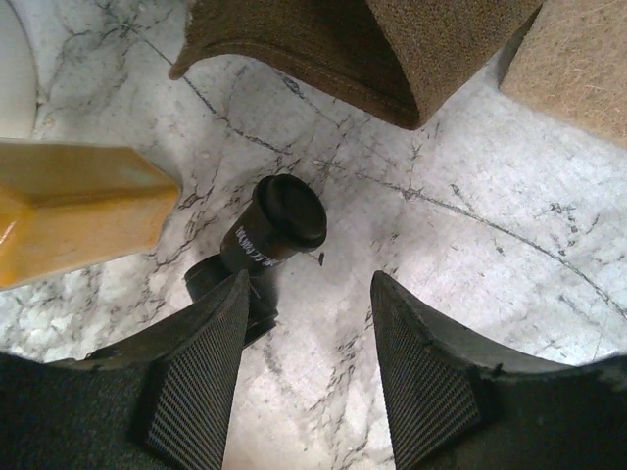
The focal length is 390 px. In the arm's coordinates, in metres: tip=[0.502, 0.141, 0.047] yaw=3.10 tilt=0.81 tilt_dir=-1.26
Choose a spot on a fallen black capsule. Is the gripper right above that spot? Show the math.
Fallen black capsule: pixel (279, 220)
Where the gripper would land: (327, 267)
Error right in the picture ~ -0.010 m
Error up in the picture ~ 0.024 m
Picture right, in the arm's axes = (cos(yaw), sin(yaw)) = (cos(3.10), sin(3.10)) = (-0.999, 0.042)
Picture up, in the arm's axes = (-sin(yaw), cos(yaw)) = (-0.042, -0.999)
Move = error right * picture right + error up * picture up = -0.010 * (-0.999, 0.042) + 0.024 * (-0.042, -0.999) = (0.009, -0.024) m
New position = tip + move = (0.502, 0.141) + (0.009, -0.024) = (0.511, 0.117) m
Distance to move = sqrt(0.009**2 + (-0.024)**2) = 0.026 m
Lined up (within 0.02 m)? 0.026 >= 0.02, so no
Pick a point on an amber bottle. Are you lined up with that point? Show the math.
Amber bottle: pixel (69, 214)
Where the gripper would land: (327, 267)
Error right in the picture ~ -0.073 m
Error up in the picture ~ 0.028 m
Picture right, in the arm's axes = (cos(yaw), sin(yaw)) = (cos(3.10), sin(3.10)) = (-0.999, 0.042)
Picture up, in the arm's axes = (-sin(yaw), cos(yaw)) = (-0.042, -0.999)
Move = error right * picture right + error up * picture up = -0.073 * (-0.999, 0.042) + 0.028 * (-0.042, -0.999) = (0.072, -0.031) m
New position = tip + move = (0.502, 0.141) + (0.072, -0.031) = (0.574, 0.110) m
Distance to move = sqrt(0.072**2 + (-0.031)**2) = 0.078 m
Lined up (within 0.02 m)? 0.078 >= 0.02, so no
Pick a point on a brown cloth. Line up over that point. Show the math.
Brown cloth: pixel (361, 49)
Where the gripper would land: (327, 267)
Error right in the picture ~ 0.018 m
Error up in the picture ~ 0.091 m
Picture right, in the arm's axes = (cos(yaw), sin(yaw)) = (cos(3.10), sin(3.10)) = (-0.999, 0.042)
Picture up, in the arm's axes = (-sin(yaw), cos(yaw)) = (-0.042, -0.999)
Move = error right * picture right + error up * picture up = 0.018 * (-0.999, 0.042) + 0.091 * (-0.042, -0.999) = (-0.022, -0.090) m
New position = tip + move = (0.502, 0.141) + (-0.022, -0.090) = (0.480, 0.051) m
Distance to move = sqrt((-0.022)**2 + (-0.090)**2) = 0.093 m
Lined up before the move (within 0.02 m)? 0.093 >= 0.02, so no
